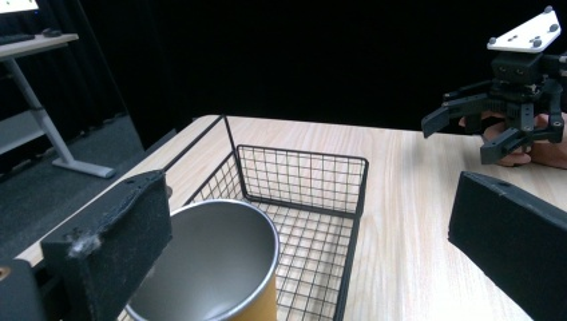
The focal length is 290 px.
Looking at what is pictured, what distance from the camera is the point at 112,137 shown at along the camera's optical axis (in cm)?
213.5

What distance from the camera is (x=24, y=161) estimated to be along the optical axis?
1.946 meters

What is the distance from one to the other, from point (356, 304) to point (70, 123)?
249.2 centimetres

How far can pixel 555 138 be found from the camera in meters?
0.274

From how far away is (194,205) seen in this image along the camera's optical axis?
0.623 feet

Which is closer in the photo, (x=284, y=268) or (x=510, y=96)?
(x=284, y=268)

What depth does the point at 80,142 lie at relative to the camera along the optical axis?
2124mm

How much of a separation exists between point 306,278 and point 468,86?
0.310m

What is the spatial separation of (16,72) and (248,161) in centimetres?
170.6

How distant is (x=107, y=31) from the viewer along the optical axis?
1.191m

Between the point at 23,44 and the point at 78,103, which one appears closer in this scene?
the point at 23,44

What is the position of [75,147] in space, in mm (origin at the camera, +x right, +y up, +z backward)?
(-1480, 92, -2049)

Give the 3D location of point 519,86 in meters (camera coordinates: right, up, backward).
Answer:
(0.260, 0.082, -0.318)

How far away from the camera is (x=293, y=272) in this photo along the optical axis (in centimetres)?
27.6

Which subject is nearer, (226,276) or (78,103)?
(226,276)

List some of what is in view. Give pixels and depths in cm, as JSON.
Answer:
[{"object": "cup", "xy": [215, 268], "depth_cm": 21.0}]

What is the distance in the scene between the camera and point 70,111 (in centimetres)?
208.3

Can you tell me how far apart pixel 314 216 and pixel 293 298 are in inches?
4.14
